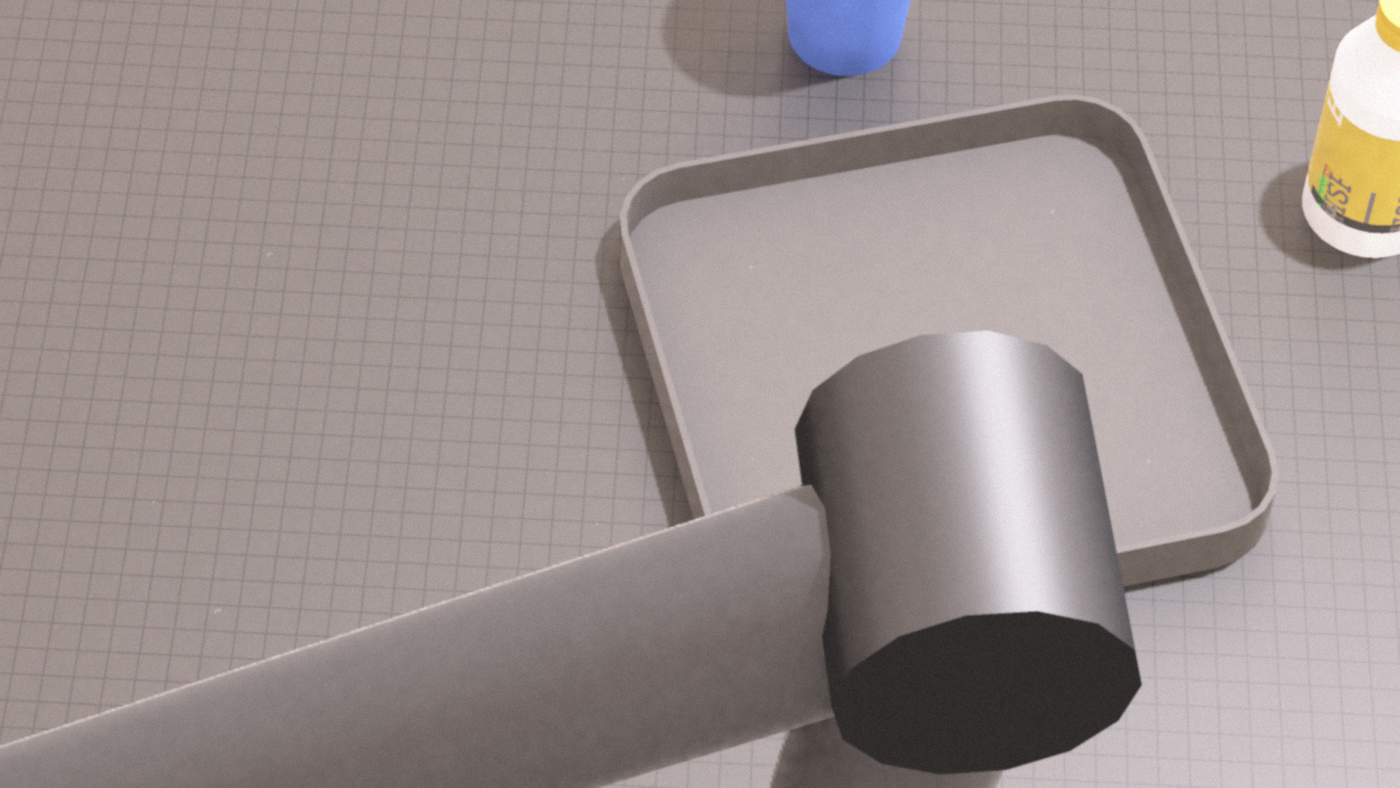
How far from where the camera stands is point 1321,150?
4.754 ft

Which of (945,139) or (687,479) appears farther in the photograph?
(945,139)

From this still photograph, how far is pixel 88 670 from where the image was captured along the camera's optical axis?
134.9 cm

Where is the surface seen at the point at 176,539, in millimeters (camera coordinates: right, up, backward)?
(-196, -54, -1383)

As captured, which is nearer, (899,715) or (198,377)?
(899,715)

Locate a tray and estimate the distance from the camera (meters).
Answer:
[941, 256], 1.464 meters

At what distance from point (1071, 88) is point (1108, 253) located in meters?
0.089

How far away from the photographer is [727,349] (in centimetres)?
143.5

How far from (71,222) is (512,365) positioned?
190mm

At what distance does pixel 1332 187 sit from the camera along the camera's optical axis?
4.763 ft

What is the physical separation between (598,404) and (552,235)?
0.085 meters

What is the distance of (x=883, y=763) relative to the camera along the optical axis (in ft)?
2.306

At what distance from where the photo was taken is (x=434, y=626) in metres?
0.727

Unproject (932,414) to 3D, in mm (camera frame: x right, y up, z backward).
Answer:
(43, -4, -688)

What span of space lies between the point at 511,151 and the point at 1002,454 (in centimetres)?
83.0

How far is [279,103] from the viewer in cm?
150.8

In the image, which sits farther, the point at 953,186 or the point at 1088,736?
the point at 953,186

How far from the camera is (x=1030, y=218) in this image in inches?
58.12
